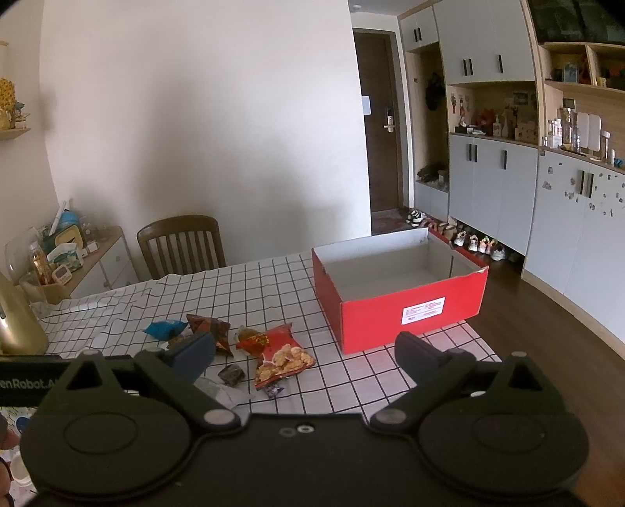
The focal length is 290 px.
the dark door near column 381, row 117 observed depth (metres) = 2.77
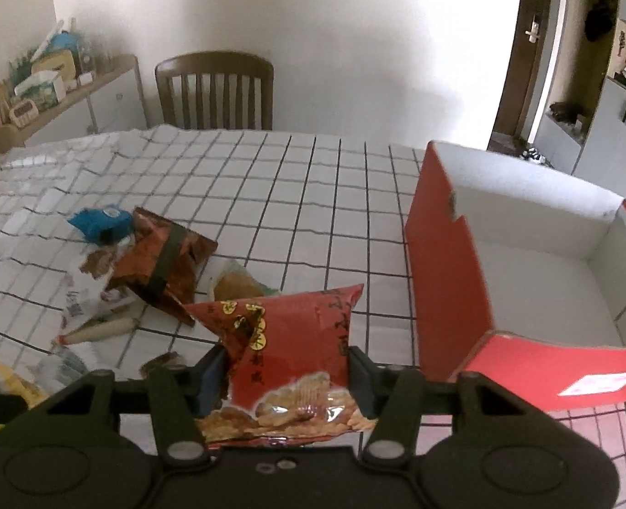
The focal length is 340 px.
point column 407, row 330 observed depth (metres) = 0.27
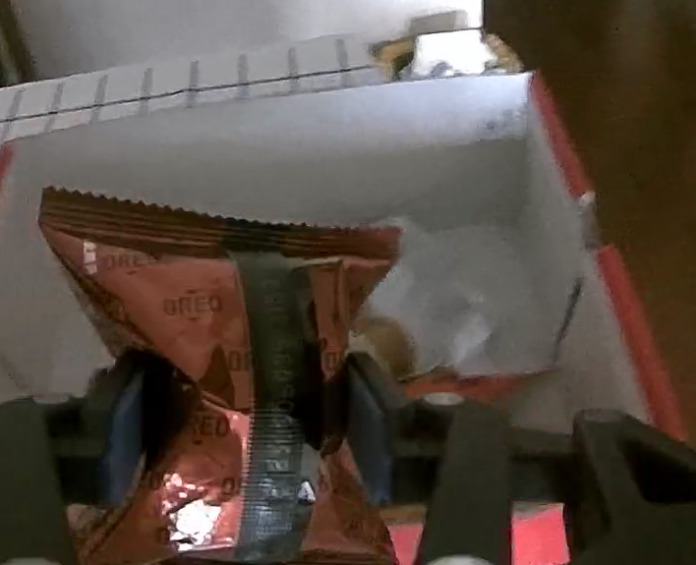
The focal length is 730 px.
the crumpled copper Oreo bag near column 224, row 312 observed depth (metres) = 0.11
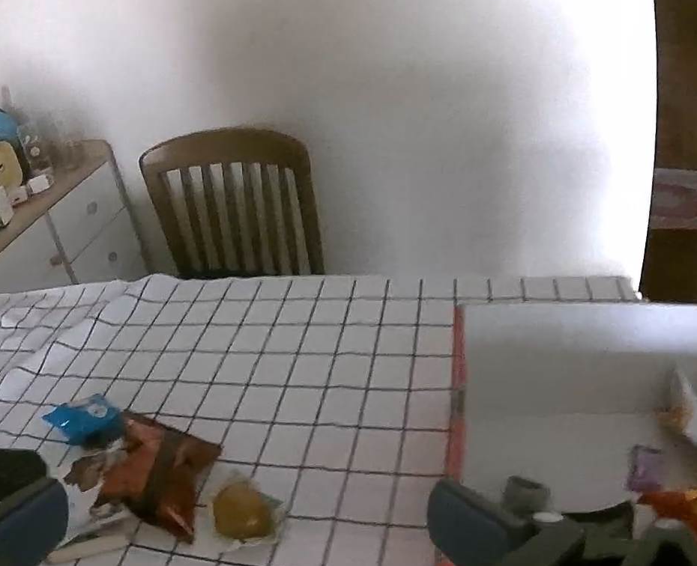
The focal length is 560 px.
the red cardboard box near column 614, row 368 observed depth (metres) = 0.40
